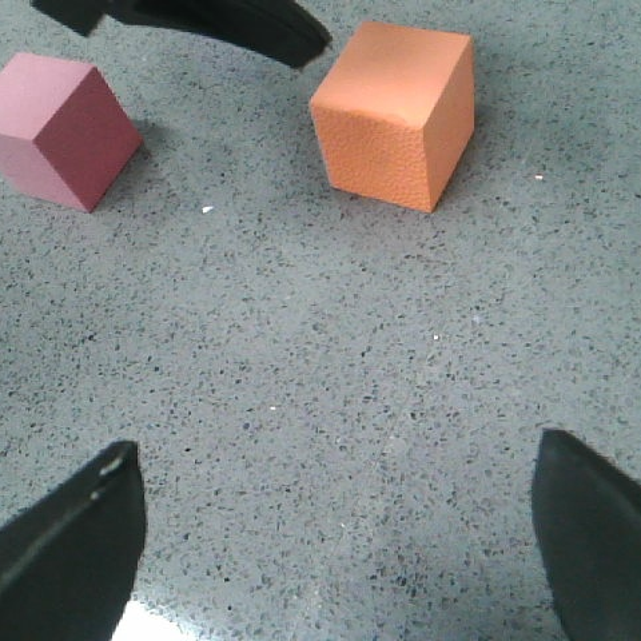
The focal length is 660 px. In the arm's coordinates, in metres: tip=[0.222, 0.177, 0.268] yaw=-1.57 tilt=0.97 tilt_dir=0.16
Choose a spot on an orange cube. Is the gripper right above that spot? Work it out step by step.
Orange cube: pixel (391, 107)
Spot straight below the gripper: (450, 624)
Gap right in the image: about 0.003 m
Gap up in the image: about 0.206 m
Image right, in the arm's axes = (cos(yaw), sin(yaw)) = (cos(-1.57), sin(-1.57)) = (0.001, -1.000)
Image up, in the arm's axes = (-sin(yaw), cos(yaw)) = (1.000, 0.001)
Move = gap right * image right + gap up * image up = 0.003 * (0.001, -1.000) + 0.206 * (1.000, 0.001) = (0.206, -0.003) m
Goal = tip + move = (0.222, 0.177) + (0.206, -0.003) = (0.428, 0.174) m
Length of the move = sqrt(0.206^2 + (-0.003)^2) = 0.206 m
Lined up (within 0.02 m)? 0.206 >= 0.02, so no
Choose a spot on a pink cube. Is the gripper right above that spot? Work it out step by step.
Pink cube: pixel (48, 120)
Spot straight below the gripper: (450, 624)
Gap right in the image: about -0.175 m
Gap up in the image: about 0.236 m
Image right, in the arm's axes = (cos(yaw), sin(yaw)) = (cos(-1.57), sin(-1.57)) = (0.001, -1.000)
Image up, in the arm's axes = (-sin(yaw), cos(yaw)) = (1.000, 0.001)
Move = gap right * image right + gap up * image up = -0.175 * (0.001, -1.000) + 0.236 * (1.000, 0.001) = (0.236, 0.175) m
Goal = tip + move = (0.222, 0.177) + (0.236, 0.175) = (0.458, 0.352) m
Length of the move = sqrt(0.236^2 + 0.175^2) = 0.294 m
Lined up (within 0.02 m)? 0.294 >= 0.02, so no
